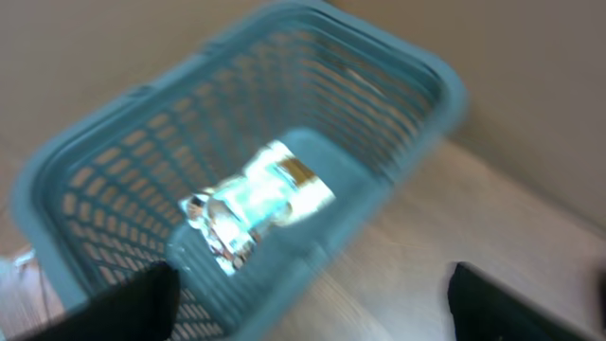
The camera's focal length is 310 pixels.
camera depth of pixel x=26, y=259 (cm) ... 54
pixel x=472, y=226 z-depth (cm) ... 54
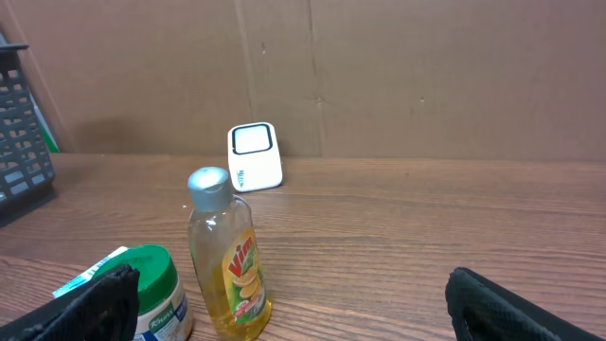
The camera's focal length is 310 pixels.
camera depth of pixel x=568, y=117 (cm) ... 50
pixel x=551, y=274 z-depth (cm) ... 31
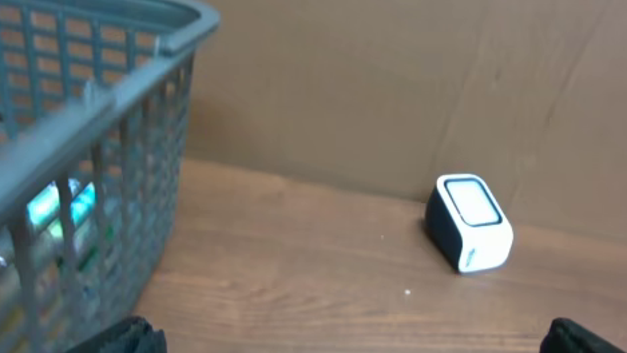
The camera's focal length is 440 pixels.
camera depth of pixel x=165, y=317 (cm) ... 45
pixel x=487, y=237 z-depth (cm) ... 57
